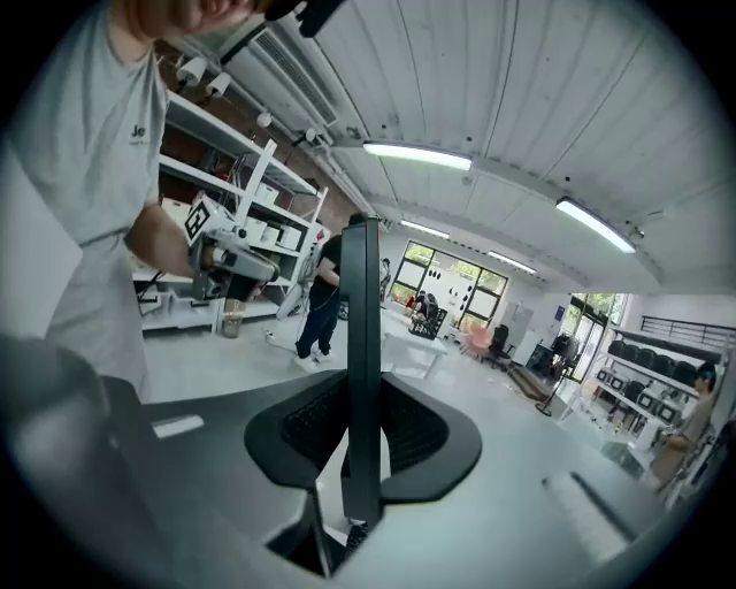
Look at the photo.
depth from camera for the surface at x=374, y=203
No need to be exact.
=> 13 feet.
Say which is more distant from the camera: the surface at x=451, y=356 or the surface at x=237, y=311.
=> The surface at x=451, y=356.
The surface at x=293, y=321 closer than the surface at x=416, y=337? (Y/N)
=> N.
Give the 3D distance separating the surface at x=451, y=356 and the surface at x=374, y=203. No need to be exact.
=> 14 feet.
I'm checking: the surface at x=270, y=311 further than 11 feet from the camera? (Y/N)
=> N.
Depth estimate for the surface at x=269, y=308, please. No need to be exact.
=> 7 feet.
